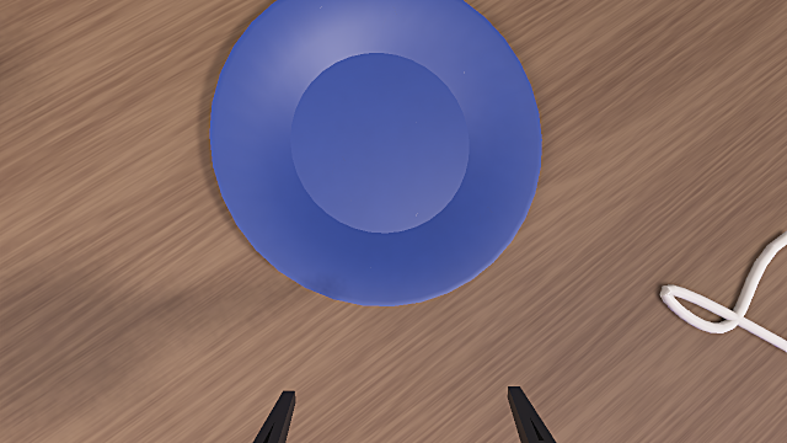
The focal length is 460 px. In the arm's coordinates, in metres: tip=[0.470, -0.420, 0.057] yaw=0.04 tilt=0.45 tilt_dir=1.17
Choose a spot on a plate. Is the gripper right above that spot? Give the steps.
Plate: at (375, 145)
Spot straight below the gripper: (360, 330)
Offset right in the image ≈ 0.010 m
Offset up in the image ≈ 0.107 m
Image right, in the arm's axes = (cos(yaw), sin(yaw)) = (cos(0.04), sin(0.04)) = (0.999, 0.040)
Image up, in the arm's axes = (-sin(yaw), cos(yaw)) = (-0.040, 0.999)
Move = offset right × image right + offset up × image up = 0.010 × (0.999, 0.040) + 0.107 × (-0.040, 0.999) = (0.006, 0.107) m
Target = tip + move = (0.470, -0.420) + (0.006, 0.107) = (0.476, -0.313) m
Length of the move = √(0.006² + 0.107²) = 0.107 m
Lined up (within 0.02 m)? 0.107 ≥ 0.02, so no
